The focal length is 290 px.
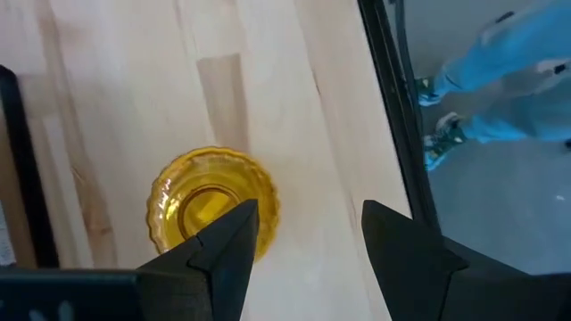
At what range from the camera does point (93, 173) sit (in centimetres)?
19.0

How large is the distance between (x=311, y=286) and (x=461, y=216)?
1239 millimetres

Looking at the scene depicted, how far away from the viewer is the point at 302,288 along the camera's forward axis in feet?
0.69

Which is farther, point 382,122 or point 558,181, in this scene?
point 558,181

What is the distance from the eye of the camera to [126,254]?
19.1cm

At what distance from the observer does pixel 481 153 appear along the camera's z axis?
1239mm

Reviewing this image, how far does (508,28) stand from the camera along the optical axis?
879mm

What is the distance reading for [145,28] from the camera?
0.655ft

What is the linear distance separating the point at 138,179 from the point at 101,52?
0.296 feet

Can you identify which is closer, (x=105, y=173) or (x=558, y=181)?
(x=105, y=173)

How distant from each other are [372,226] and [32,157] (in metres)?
0.21

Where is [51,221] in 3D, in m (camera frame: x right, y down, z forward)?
(-0.152, 0.038, 0.184)

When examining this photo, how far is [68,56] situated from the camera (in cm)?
19.0

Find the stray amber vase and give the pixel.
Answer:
(212, 204)

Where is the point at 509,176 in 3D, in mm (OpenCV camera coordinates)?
(985, 62, 1264)

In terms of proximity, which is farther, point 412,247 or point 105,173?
point 105,173

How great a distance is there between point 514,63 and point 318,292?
3.522ft

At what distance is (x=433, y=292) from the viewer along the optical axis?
65mm
